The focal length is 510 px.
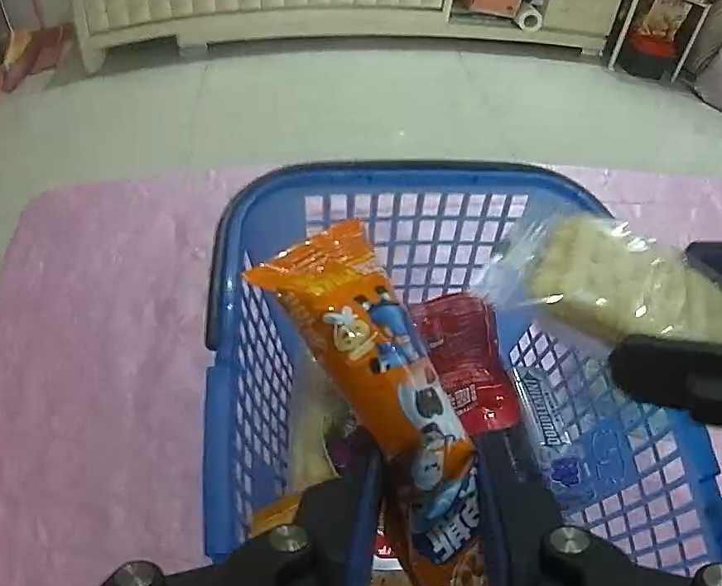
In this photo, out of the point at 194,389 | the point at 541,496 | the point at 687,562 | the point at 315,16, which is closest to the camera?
the point at 541,496

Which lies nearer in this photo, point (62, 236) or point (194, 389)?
point (194, 389)

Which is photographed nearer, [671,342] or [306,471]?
[671,342]

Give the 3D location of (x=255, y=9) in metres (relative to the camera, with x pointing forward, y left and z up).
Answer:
(1.231, 0.311, 0.777)

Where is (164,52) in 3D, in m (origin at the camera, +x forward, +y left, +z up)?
(1.311, 0.600, 0.705)

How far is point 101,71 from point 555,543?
5.269 ft

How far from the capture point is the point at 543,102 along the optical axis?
1.245 m

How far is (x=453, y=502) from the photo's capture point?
0.111 m

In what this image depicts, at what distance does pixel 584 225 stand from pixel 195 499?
0.232 m

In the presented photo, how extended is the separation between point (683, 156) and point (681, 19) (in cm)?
54.4

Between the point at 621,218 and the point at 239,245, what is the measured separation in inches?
13.38

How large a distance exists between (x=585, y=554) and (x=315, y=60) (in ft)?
4.614

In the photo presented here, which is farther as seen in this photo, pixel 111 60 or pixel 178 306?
pixel 111 60

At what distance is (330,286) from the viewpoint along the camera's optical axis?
0.121 metres

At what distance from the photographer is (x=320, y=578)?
0.244ft

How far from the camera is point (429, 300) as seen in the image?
271 millimetres

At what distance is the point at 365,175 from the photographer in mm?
218

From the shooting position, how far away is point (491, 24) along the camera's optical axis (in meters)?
1.336

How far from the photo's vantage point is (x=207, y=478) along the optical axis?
0.139 m

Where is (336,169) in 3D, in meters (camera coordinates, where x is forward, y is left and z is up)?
(0.217, 0.011, 0.054)

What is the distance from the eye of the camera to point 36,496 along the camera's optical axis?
0.782ft

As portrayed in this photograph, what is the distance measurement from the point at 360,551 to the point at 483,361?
167mm

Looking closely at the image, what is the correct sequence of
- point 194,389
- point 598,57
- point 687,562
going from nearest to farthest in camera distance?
point 687,562 → point 194,389 → point 598,57
